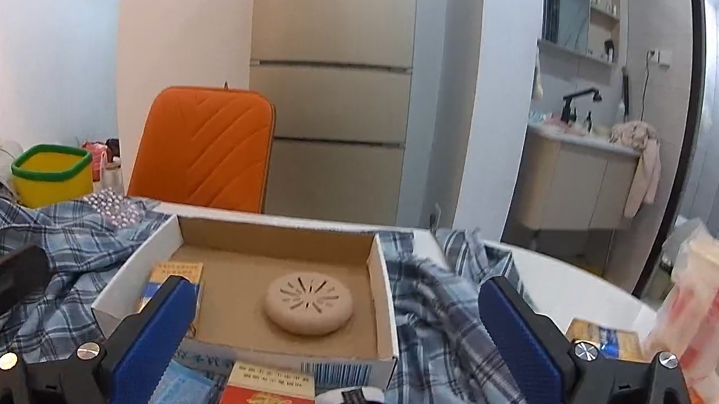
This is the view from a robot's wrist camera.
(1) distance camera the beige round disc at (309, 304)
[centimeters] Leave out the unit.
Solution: 29.2
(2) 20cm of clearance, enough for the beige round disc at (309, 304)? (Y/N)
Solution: Y
